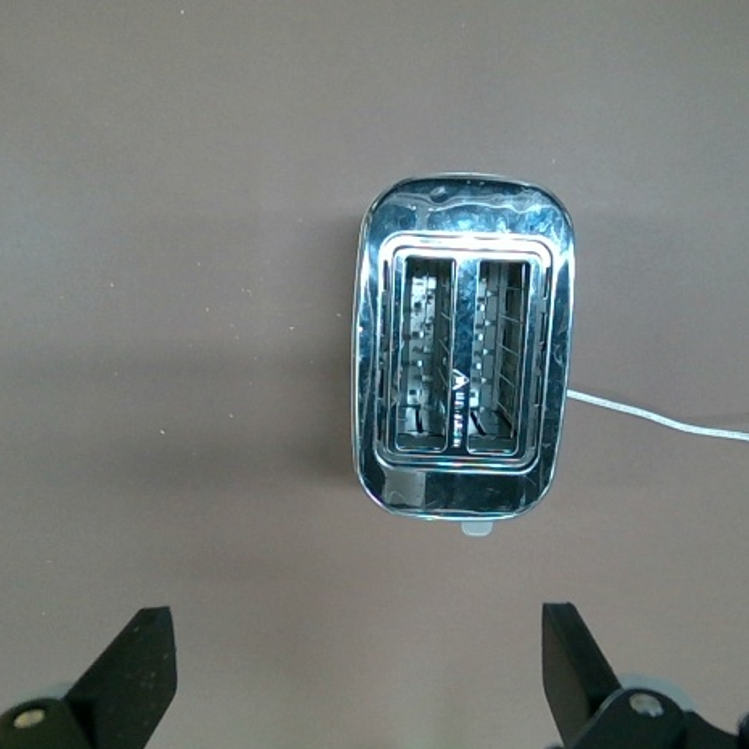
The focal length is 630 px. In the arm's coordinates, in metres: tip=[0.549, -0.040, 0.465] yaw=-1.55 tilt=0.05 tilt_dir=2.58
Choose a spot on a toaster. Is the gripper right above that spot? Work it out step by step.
Toaster: pixel (461, 379)
Where the gripper would land: (392, 409)
Offset right in the image ~ 0.049 m
Offset up in the image ~ 0.021 m
Image right, in the arm's axes = (cos(yaw), sin(yaw)) = (cos(-1.55), sin(-1.55)) = (0.021, -1.000)
Image up, in the arm's axes = (-sin(yaw), cos(yaw)) = (1.000, 0.021)
Move = offset right * image right + offset up * image up = 0.049 * (0.021, -1.000) + 0.021 * (1.000, 0.021) = (0.022, -0.049) m
New position = tip + move = (0.549, -0.040) + (0.022, -0.049) = (0.571, -0.089) m
Length of the move = sqrt(0.022**2 + (-0.049)**2) = 0.054 m
Lined up (within 0.02 m)? 0.054 >= 0.02, so no
